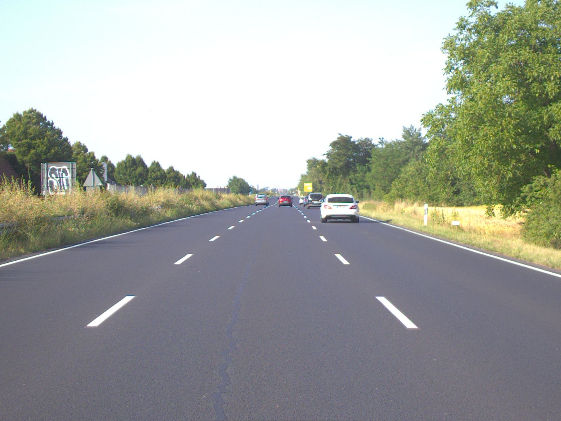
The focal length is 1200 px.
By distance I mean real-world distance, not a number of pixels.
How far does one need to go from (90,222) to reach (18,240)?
10525 mm

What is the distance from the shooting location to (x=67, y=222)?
125 feet

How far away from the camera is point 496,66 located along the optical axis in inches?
1697

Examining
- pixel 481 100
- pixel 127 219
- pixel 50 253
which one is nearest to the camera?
pixel 50 253

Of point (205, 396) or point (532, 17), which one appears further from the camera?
point (532, 17)

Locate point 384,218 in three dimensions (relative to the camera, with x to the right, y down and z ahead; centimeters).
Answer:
(555, 43, 6440)

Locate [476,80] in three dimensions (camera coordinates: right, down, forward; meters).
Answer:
(6.90, -4.54, 42.37)

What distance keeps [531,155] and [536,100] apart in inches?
216

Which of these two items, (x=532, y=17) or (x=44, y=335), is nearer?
(x=44, y=335)

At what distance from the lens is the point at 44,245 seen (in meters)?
30.6

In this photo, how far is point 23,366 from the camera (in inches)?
405

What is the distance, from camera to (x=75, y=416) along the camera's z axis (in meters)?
8.00

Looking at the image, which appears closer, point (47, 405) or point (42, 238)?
point (47, 405)

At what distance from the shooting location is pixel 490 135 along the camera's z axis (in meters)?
40.2

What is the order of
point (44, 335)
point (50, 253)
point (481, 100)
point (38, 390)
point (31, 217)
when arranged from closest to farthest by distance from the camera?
1. point (38, 390)
2. point (44, 335)
3. point (50, 253)
4. point (31, 217)
5. point (481, 100)

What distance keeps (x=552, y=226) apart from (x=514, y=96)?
657 centimetres

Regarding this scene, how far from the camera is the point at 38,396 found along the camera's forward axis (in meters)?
8.73

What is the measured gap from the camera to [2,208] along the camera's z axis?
3012cm

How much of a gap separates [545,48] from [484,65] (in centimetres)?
223

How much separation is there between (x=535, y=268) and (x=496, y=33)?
20.7 m

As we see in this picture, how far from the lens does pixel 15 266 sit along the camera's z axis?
23.8m

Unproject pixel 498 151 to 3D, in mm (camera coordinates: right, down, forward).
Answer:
(7368, -1980, 40712)

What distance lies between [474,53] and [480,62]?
4.34ft
